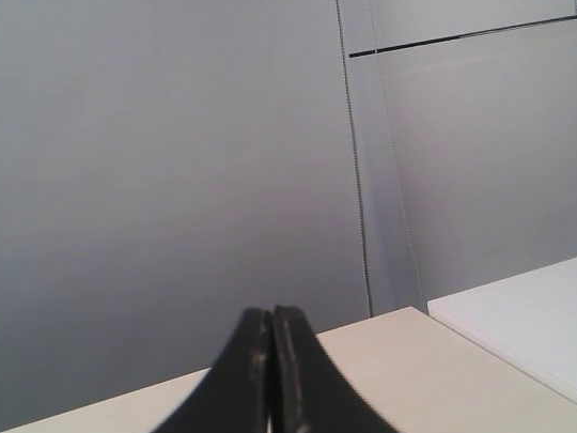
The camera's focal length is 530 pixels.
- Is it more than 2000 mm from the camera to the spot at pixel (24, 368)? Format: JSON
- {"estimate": false}
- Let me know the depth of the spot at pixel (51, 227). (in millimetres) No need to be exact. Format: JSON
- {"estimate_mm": 815}
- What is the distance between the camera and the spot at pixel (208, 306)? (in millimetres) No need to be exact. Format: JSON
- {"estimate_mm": 914}
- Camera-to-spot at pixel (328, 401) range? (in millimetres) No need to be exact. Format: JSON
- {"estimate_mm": 80}
